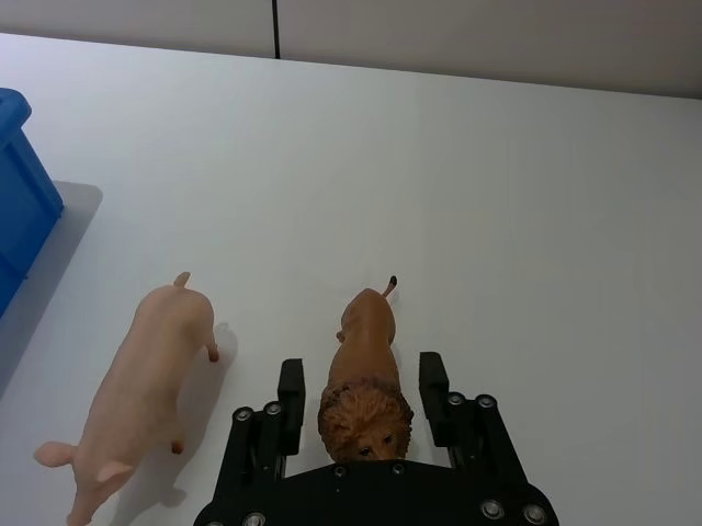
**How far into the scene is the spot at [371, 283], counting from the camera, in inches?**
10.4

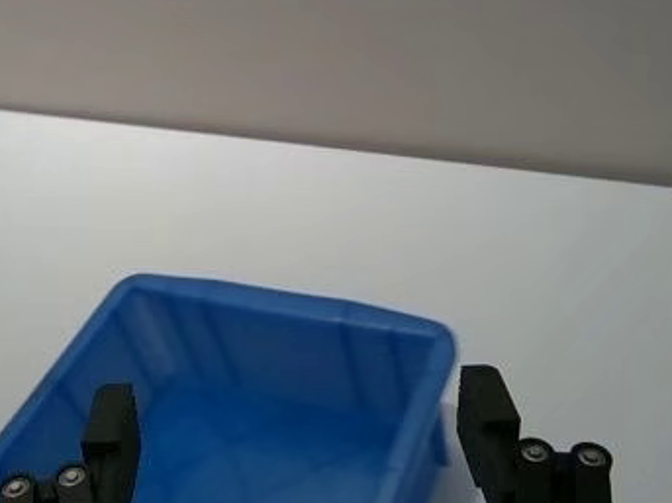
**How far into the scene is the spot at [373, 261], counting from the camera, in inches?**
19.1

